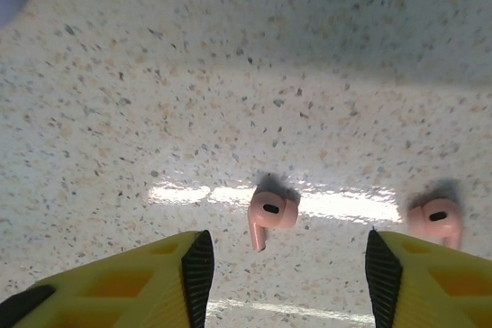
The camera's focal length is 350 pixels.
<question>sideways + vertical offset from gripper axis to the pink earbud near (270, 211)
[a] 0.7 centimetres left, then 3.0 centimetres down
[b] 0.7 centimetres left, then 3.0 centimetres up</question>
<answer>[a] 0.7 centimetres left, then 3.0 centimetres down</answer>
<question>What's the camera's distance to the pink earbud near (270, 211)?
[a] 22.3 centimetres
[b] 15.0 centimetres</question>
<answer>[b] 15.0 centimetres</answer>
